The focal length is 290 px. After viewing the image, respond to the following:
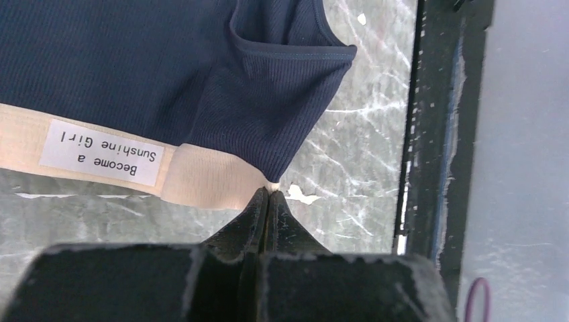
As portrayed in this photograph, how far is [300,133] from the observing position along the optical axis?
15.2cm

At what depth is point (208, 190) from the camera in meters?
0.176

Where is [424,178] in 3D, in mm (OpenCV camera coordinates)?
(161, 17, 329)

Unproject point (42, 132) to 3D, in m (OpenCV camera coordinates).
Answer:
(-0.140, -0.018, 0.166)

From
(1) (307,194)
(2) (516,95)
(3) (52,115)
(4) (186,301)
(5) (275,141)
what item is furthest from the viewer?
(2) (516,95)

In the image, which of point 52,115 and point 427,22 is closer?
point 52,115

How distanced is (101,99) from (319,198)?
0.185 meters

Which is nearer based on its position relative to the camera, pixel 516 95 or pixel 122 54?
pixel 122 54

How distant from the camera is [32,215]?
173 mm

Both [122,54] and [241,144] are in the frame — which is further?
[122,54]

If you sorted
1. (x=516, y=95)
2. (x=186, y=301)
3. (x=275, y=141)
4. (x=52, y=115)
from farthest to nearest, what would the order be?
(x=516, y=95), (x=52, y=115), (x=275, y=141), (x=186, y=301)

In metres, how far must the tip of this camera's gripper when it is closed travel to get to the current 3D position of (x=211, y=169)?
0.045

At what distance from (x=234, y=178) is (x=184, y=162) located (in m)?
0.038

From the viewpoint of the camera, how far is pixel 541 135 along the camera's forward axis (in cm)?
44.6

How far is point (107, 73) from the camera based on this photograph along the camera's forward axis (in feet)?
0.588

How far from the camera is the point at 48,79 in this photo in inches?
6.53

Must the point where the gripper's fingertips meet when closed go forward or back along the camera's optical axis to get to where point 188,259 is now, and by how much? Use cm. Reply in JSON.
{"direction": "back", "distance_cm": 11.6}

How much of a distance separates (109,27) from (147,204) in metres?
0.116

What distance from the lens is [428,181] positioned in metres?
0.332

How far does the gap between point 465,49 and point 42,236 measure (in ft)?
1.437

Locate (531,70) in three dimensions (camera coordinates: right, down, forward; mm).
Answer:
(359, -135, 416)

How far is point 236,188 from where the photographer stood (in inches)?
6.53

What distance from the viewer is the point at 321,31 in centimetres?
21.2

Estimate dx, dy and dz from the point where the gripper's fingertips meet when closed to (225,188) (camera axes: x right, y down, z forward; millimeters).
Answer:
(-28, -3, 21)

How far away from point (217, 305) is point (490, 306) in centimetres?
51.6

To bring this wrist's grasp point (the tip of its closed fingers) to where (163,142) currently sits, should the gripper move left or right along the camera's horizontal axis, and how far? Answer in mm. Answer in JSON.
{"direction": "left", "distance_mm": 76}

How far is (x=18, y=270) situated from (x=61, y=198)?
4.8cm
